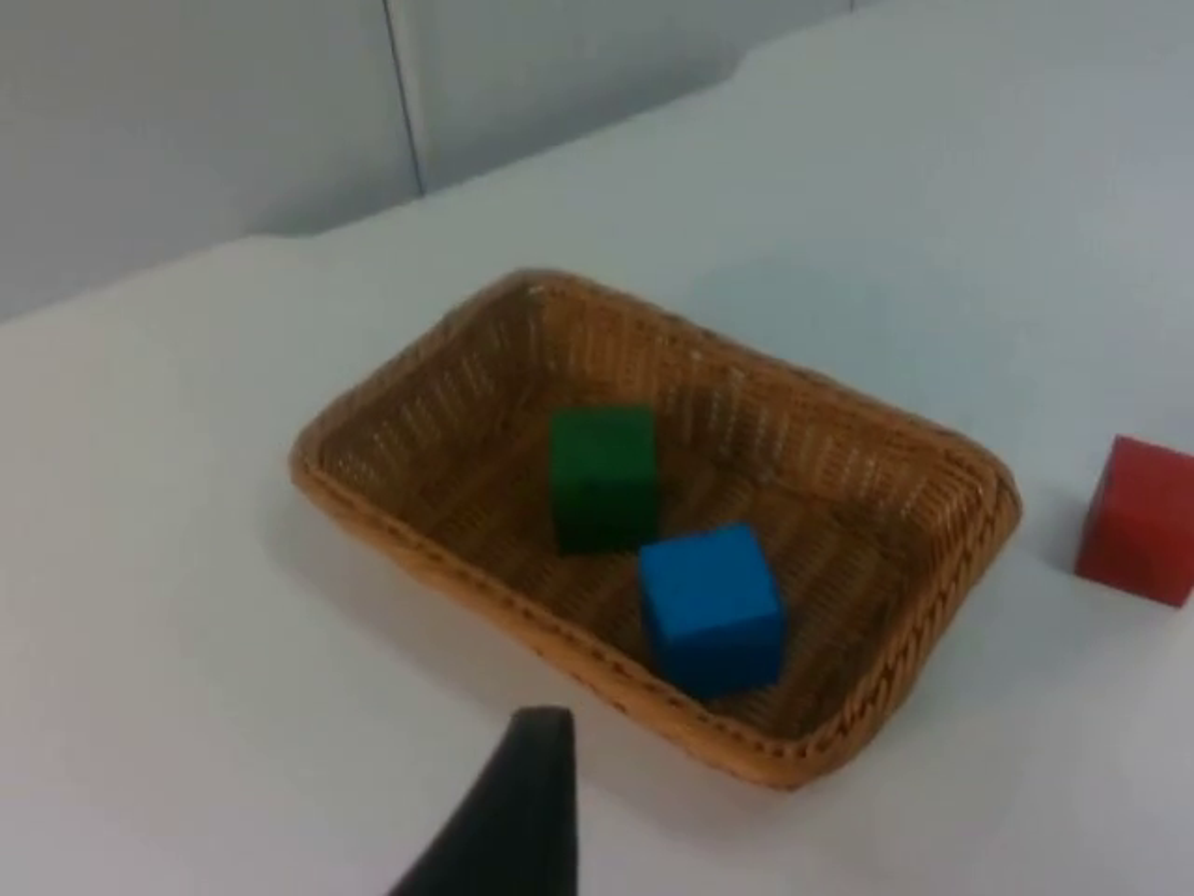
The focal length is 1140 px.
Q: Which is the smaller object in reality, the basket at (x=881, y=514) or the blue cube at (x=715, y=616)? Format: JSON
A: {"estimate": "blue cube"}
Q: In this gripper camera view, is the green cube at (x=603, y=447) too wide to fit between fingers that open to 7cm? Format: JSON
A: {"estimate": false}
Q: Compared with the red cube at (x=1138, y=540), is the blue cube at (x=715, y=616) further right or left in the photo? Format: JSON
A: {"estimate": "left"}
